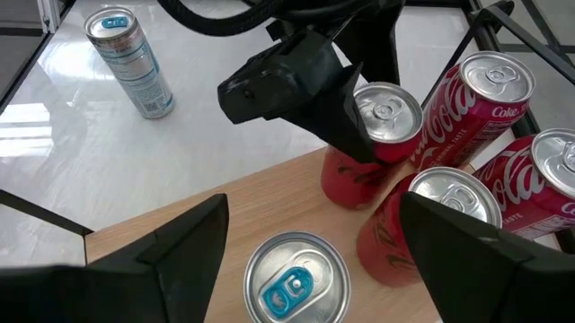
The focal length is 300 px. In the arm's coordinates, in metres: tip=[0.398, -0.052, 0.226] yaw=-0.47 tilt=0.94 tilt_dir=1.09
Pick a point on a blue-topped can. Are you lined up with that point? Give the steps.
Blue-topped can: at (296, 283)
Spot straight below the gripper: (306, 247)
Offset right in the picture: about -0.005 m
Offset up in the picture: about -0.017 m
Picture right, in the arm's axes = (cos(yaw), sin(yaw)) = (cos(-0.47), sin(-0.47)) = (0.892, -0.453)
Picture up, in the arm's axes = (-sin(yaw), cos(yaw)) = (0.453, 0.892)
Move = offset right * picture right + offset up * picture up = -0.005 * (0.892, -0.453) + (-0.017) * (0.453, 0.892) = (-0.012, -0.013) m
New position = tip + move = (0.398, -0.052) + (-0.012, -0.013) = (0.386, -0.065) m
Distance to move = sqrt((-0.012)^2 + (-0.013)^2) = 0.018 m
Lined up (within 0.02 m)? 0.018 < 0.02, so yes
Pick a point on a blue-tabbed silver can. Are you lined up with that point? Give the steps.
Blue-tabbed silver can: at (112, 30)
Spot straight below the gripper: (306, 247)
Offset right in the picture: about -0.188 m
Offset up in the picture: about 0.233 m
Picture right, in the arm's axes = (cos(yaw), sin(yaw)) = (cos(-0.47), sin(-0.47)) = (0.892, -0.453)
Picture up, in the arm's axes = (-sin(yaw), cos(yaw)) = (0.453, 0.892)
Move = offset right * picture right + offset up * picture up = -0.188 * (0.892, -0.453) + 0.233 * (0.453, 0.892) = (-0.062, 0.293) m
New position = tip + move = (0.398, -0.052) + (-0.062, 0.293) = (0.336, 0.241) m
Distance to move = sqrt((-0.062)^2 + 0.293^2) = 0.299 m
Lined up (within 0.02 m)? 0.299 >= 0.02, so no
